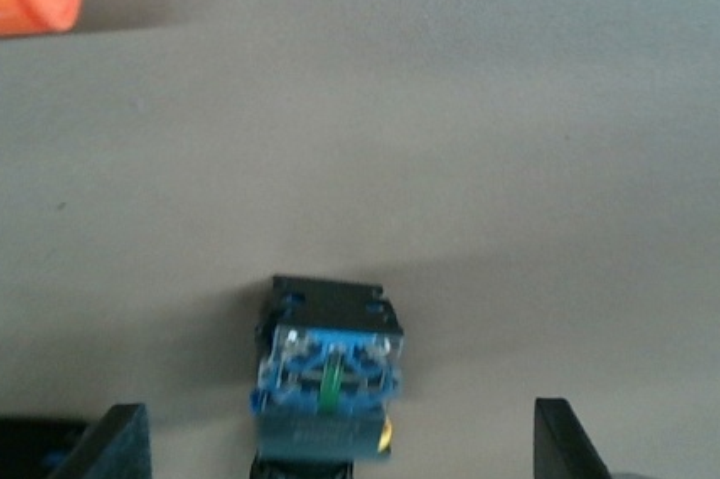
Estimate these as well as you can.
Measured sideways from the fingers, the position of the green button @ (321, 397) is 0.006 m left.
